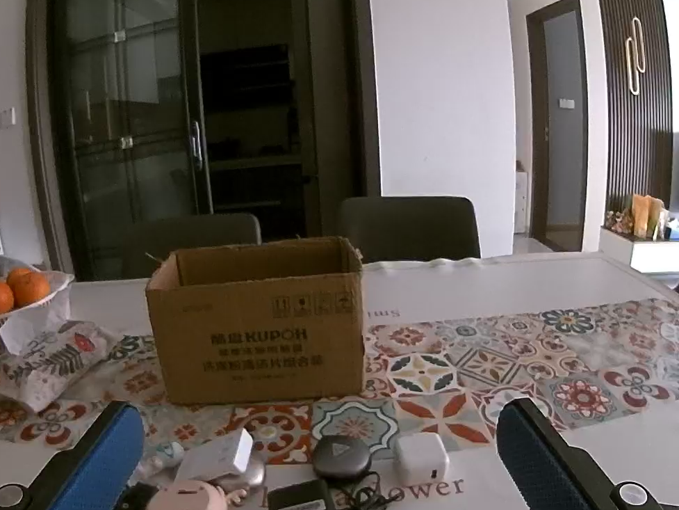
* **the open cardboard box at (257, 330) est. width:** 22.9 cm
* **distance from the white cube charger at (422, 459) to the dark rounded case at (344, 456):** 6.9 cm
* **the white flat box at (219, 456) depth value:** 35.0 cm
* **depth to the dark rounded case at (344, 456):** 35.7 cm
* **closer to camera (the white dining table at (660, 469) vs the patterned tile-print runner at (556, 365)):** The white dining table
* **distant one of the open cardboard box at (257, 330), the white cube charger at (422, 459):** The open cardboard box
